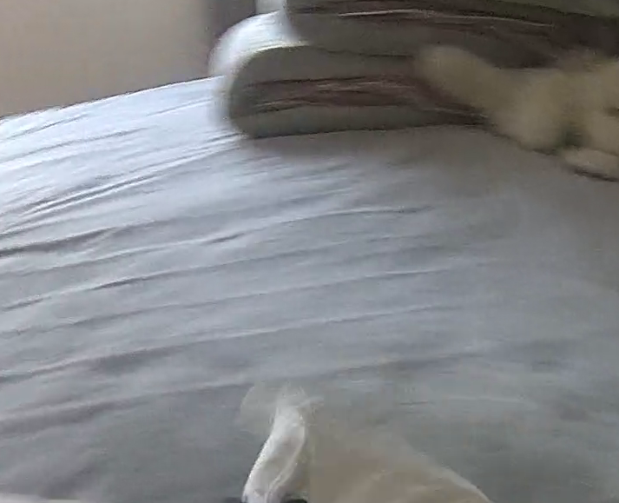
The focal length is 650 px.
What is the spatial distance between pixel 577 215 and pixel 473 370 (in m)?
0.26

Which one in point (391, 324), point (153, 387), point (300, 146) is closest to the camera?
point (153, 387)

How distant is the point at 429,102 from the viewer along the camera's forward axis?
34.72 inches

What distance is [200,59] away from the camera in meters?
2.57

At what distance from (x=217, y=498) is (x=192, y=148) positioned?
691mm

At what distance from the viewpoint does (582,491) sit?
24.2 centimetres

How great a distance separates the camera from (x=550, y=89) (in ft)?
2.30

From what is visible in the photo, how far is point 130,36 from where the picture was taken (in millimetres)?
2496

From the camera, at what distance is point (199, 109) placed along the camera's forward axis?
3.915 feet

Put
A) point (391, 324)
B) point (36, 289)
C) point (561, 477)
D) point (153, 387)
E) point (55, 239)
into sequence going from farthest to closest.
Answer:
point (55, 239)
point (36, 289)
point (391, 324)
point (153, 387)
point (561, 477)

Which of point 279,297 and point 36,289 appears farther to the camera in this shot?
point 36,289

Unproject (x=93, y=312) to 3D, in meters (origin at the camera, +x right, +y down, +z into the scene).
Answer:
(-0.155, 0.041, 0.445)

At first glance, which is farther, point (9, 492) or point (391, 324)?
point (391, 324)

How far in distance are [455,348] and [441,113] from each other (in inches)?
23.73

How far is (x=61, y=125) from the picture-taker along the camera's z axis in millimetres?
1275

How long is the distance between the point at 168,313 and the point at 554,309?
25.5 centimetres

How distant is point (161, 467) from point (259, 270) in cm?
22.2

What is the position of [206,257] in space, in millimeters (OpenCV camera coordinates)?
(-83, 4, 516)

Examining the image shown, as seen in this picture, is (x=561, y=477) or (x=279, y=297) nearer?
(x=561, y=477)

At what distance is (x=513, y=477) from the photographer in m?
0.25

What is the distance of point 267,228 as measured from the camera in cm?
56.3

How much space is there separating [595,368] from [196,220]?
0.39 meters

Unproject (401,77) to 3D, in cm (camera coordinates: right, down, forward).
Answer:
(12.8, -24.3, 87.0)
